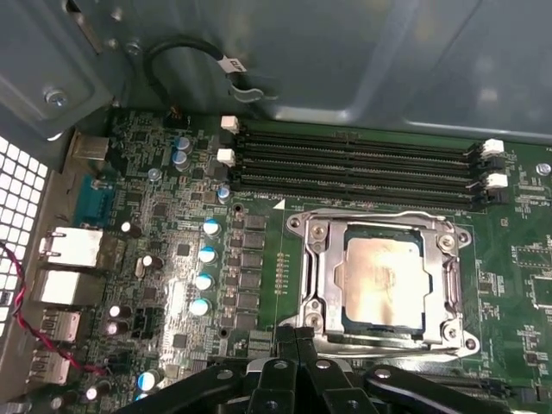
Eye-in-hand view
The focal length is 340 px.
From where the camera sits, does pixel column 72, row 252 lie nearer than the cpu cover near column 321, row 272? yes
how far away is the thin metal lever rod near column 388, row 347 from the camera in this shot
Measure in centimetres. approximately 17.1 centimetres
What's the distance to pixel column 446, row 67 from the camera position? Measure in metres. approximately 0.155 metres
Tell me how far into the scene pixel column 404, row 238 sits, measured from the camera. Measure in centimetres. approximately 18.5 centimetres
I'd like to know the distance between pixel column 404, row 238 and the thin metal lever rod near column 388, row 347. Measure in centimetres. approximately 5.7 centimetres
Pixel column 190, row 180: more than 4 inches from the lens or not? yes
